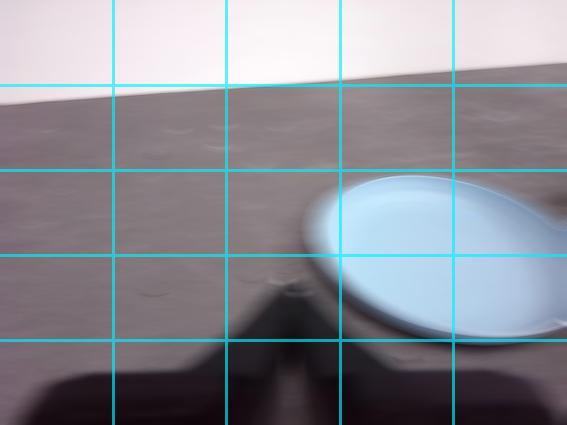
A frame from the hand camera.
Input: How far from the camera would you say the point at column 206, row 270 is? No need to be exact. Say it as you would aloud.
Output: thirty-two centimetres
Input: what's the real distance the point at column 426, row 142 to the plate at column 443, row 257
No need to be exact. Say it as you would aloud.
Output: twenty-five centimetres
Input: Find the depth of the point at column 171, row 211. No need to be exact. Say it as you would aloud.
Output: thirty-nine centimetres
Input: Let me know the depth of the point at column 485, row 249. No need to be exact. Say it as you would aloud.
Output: thirty-three centimetres
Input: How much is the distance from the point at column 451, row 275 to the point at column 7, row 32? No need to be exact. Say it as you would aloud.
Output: seventy-one centimetres
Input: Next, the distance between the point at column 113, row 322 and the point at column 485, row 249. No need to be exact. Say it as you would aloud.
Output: twenty-nine centimetres
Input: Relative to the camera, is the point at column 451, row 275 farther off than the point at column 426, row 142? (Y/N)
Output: N
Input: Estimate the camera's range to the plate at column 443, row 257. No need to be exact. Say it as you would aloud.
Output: thirty-three centimetres
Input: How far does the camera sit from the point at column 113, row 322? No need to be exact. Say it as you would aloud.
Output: twenty-seven centimetres
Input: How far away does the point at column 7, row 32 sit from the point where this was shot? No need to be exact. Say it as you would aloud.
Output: sixty-one centimetres
